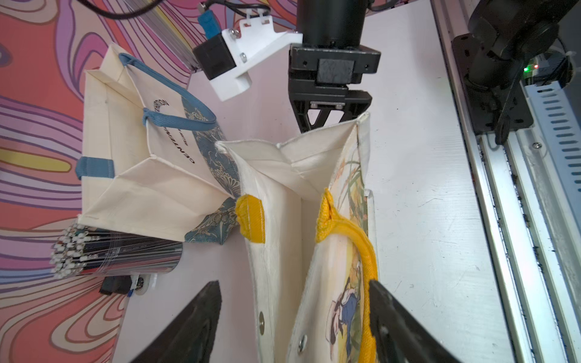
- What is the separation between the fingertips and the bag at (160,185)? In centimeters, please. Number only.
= 24.7
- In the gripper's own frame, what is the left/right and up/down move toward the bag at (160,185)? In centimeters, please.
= 17.2 left and 4.1 down
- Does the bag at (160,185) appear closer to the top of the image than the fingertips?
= yes
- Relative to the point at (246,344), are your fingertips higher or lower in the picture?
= higher
